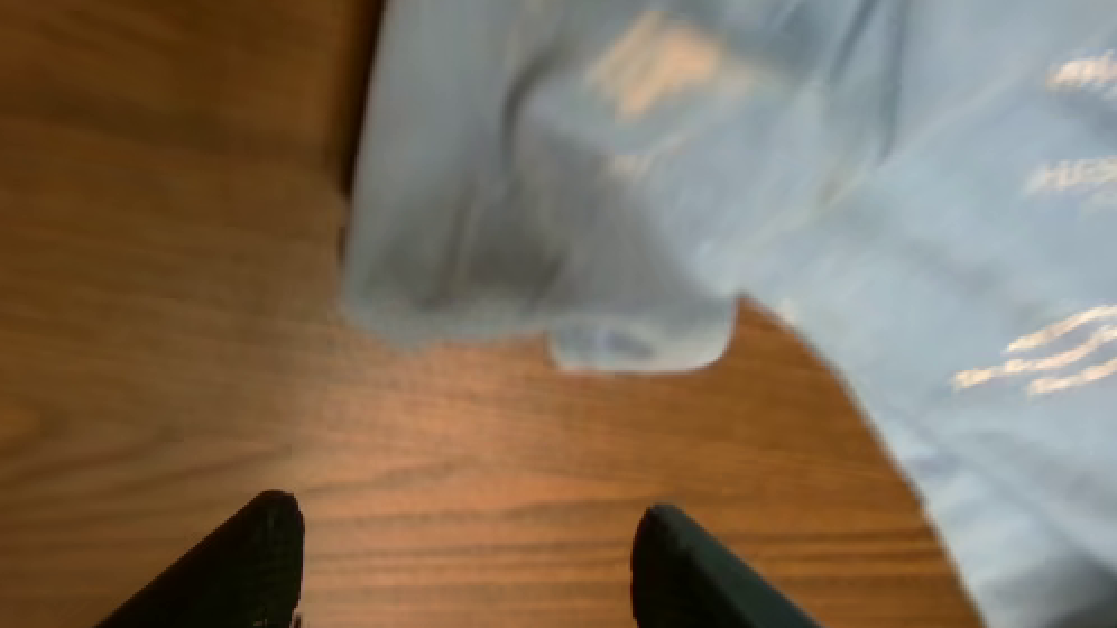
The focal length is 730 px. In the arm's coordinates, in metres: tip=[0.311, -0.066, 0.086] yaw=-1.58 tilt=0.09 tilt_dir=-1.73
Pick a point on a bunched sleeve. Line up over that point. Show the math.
Bunched sleeve: pixel (539, 272)
Spot straight below the gripper: (439, 244)
Gap right in the image: about 0.025 m
Gap up in the image: about -0.007 m
Image right, in the arm's axes = (cos(yaw), sin(yaw)) = (cos(-1.58), sin(-1.58)) = (-0.009, -1.000)
Image up, in the arm's axes = (-sin(yaw), cos(yaw)) = (1.000, -0.009)
Move = gap right * image right + gap up * image up = 0.025 * (-0.009, -1.000) + (-0.007) * (1.000, -0.009) = (-0.007, -0.025) m
Goal = tip + move = (0.311, -0.066) + (-0.007, -0.025) = (0.304, -0.091) m
Length of the move = sqrt((-0.007)^2 + (-0.025)^2) = 0.026 m
Lined up already (within 0.02 m)? 0.026 >= 0.02, so no
